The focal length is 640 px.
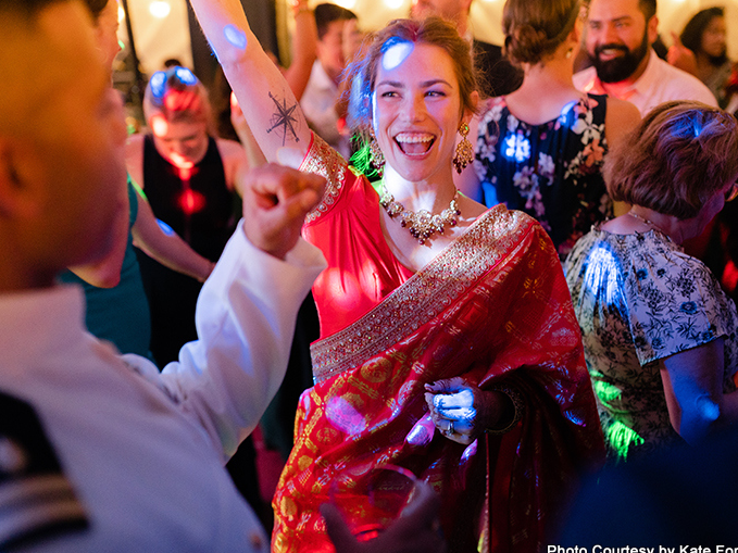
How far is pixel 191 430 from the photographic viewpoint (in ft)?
1.88

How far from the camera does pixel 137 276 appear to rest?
146 centimetres

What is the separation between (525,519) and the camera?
1.30m

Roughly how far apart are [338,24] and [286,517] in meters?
3.20

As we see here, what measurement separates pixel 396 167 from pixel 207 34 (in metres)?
0.45

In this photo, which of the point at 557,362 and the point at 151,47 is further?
the point at 151,47

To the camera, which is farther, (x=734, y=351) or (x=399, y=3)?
(x=399, y=3)

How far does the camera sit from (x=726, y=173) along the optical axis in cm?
140

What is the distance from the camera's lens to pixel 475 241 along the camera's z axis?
4.28 feet

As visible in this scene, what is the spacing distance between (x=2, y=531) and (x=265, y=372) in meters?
0.31

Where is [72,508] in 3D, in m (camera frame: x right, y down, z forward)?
(-0.20, 0.16, 0.43)

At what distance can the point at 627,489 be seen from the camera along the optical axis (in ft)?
1.89

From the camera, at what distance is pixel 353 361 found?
49.7 inches

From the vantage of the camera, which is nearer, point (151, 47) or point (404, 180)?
point (404, 180)

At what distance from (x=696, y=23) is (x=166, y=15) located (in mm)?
4035

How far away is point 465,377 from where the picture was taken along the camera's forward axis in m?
1.26

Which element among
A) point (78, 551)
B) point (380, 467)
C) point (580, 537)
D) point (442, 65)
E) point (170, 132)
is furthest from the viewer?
point (170, 132)

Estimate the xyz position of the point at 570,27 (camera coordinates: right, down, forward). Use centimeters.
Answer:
(65, -81, 205)

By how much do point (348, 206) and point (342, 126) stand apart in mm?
1919

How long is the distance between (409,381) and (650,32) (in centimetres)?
223

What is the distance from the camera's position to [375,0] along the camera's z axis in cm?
518

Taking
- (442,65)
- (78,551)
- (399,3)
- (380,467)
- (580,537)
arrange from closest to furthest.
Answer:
(78,551) < (580,537) < (380,467) < (442,65) < (399,3)

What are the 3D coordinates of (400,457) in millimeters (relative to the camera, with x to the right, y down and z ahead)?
(62, 358, 1250)
